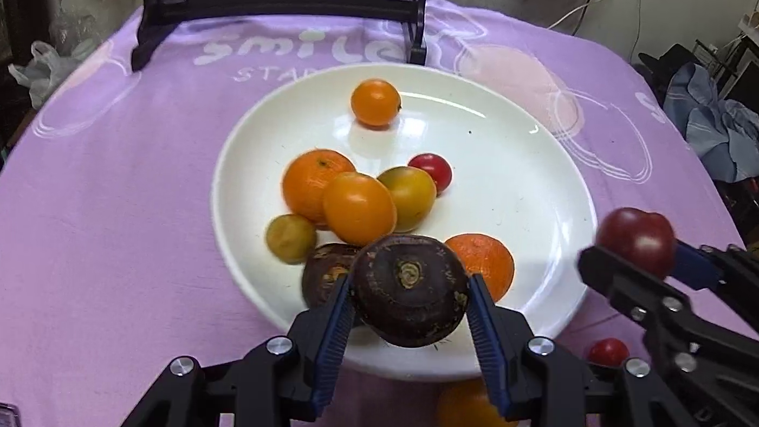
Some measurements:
Q: Pushing a blind up over this picture from the bottom, which disappears first: the smooth orange fruit near (358, 205) or the dark brown fruit near (409, 283)? Return JSON.
A: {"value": "the dark brown fruit"}
Q: Scanning the photo from top to bottom, do you reach the dark brown fruit near (409, 283) after the smooth orange fruit near (358, 205)? Return JSON.
A: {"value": "yes"}
Q: Which side, left or right, should the arm veer to avoid clipping the white plate near (517, 188)? Return JSON.
A: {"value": "left"}
Q: For an observer way out past the smooth orange fruit near (358, 205) and the dark brown fruit near (409, 283), facing the camera, which would be the background object, the dark brown fruit near (409, 283) or the smooth orange fruit near (358, 205)? Return JSON.
A: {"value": "the dark brown fruit"}
Q: If this image were projected onto a see-through screen, is the white plate near (517, 188) on the left or right for viewers on the projector's side? Return JSON.
A: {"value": "right"}
